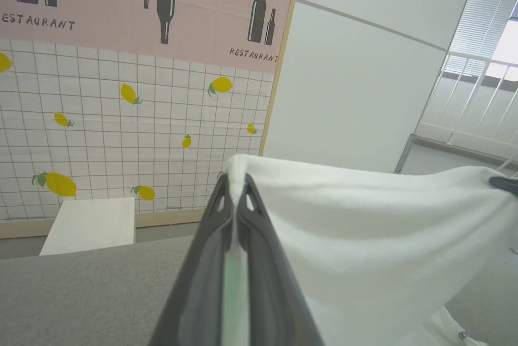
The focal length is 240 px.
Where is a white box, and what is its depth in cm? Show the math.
Location: (89, 225)
Edge pixels: (51, 228), (134, 222)
Apparent size = sqrt((134 - 51)^2 + (228 - 222)^2) = 83 px
Actual size: about 23.4 cm
Depth = focal length * actual size / apparent size = 240 * 23.4 / 83 = 67.7 cm
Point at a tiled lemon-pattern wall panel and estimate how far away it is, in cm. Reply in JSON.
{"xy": [89, 124], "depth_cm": 69.9}
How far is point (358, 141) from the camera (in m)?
1.351
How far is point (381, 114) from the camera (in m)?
1.323
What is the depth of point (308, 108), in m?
1.136
